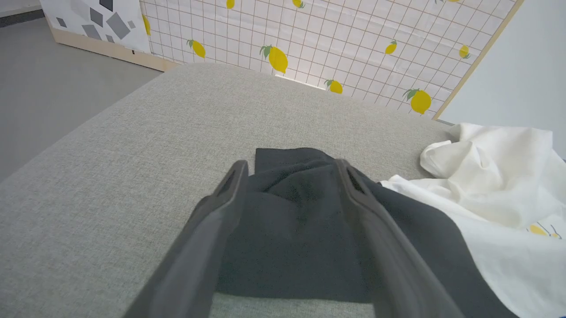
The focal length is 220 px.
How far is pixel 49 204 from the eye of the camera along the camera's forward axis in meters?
0.169

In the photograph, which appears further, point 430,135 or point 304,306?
point 430,135

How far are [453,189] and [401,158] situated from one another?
68mm

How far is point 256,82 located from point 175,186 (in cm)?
24.6

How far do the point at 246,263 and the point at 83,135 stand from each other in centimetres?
22.1

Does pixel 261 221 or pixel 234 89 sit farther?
pixel 234 89

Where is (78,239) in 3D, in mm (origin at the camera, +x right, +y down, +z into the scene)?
(-152, 66, 155)

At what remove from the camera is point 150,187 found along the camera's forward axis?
0.640ft

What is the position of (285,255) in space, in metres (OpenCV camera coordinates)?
(0.003, 0.080, 0.166)

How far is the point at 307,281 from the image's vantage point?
0.516 ft

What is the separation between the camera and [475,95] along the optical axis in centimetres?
95.0

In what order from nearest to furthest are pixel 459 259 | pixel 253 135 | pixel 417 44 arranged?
1. pixel 459 259
2. pixel 253 135
3. pixel 417 44

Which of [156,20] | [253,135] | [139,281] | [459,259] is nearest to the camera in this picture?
[139,281]

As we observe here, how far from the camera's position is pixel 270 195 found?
200mm

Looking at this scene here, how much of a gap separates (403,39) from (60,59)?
1.523 meters

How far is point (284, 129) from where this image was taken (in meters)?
0.289

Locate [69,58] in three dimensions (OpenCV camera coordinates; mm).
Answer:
(-1042, -455, 1021)

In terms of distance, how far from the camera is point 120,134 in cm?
23.7

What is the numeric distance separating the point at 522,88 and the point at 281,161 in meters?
1.259

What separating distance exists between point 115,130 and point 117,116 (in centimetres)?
2.7

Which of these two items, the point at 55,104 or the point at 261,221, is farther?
the point at 55,104

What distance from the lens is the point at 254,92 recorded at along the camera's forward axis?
0.355 meters

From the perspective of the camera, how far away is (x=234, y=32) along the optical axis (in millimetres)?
850
